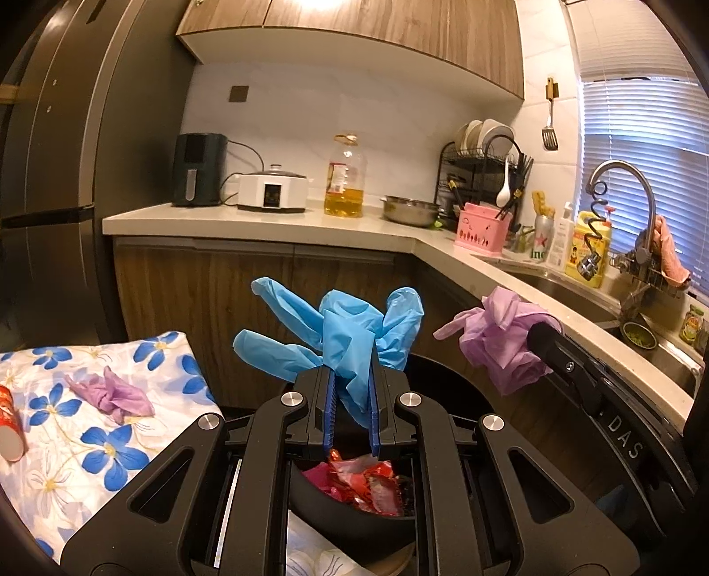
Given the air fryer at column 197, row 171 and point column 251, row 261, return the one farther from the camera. The air fryer at column 197, row 171
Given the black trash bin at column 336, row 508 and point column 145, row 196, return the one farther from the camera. Point column 145, row 196
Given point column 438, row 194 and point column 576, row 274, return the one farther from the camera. Point column 438, row 194
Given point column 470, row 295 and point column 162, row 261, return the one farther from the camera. Point column 162, row 261
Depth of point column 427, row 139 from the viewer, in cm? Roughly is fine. 121 cm
